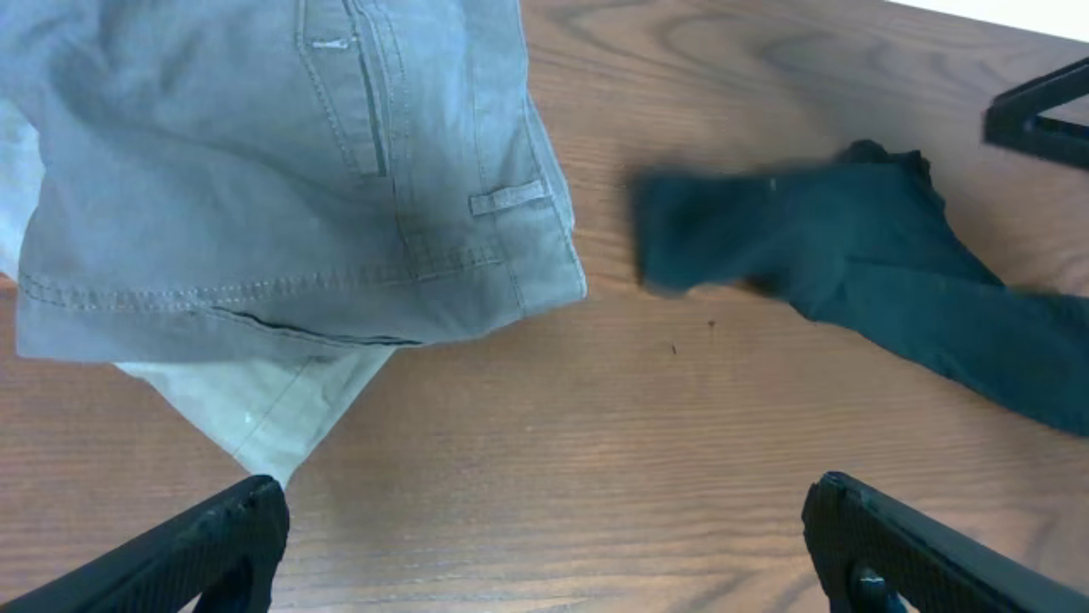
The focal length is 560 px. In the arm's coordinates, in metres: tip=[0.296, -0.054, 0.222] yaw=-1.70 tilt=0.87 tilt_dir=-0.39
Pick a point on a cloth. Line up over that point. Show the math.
Cloth: at (834, 232)
Where the gripper would land: (421, 516)
Gap right in the image ≈ 0.303 m
Gap up in the image ≈ 0.215 m
Image right, in the arm's axes = (cos(yaw), sin(yaw)) = (cos(-1.70), sin(-1.70)) = (-0.129, -0.992)
Image up, in the arm's axes = (-sin(yaw), cos(yaw)) = (0.992, -0.129)
Move = gap right × image right + gap up × image up = 0.303 × (-0.129, -0.992) + 0.215 × (0.992, -0.129) = (0.174, -0.328) m
Goal = tip + move = (0.296, -0.054) + (0.174, -0.328) = (0.470, -0.382) m
Length of the move = √(0.174² + (-0.328)²) = 0.371 m
Lined up before moving (within 0.02 m)? 0.371 ≥ 0.02, so no
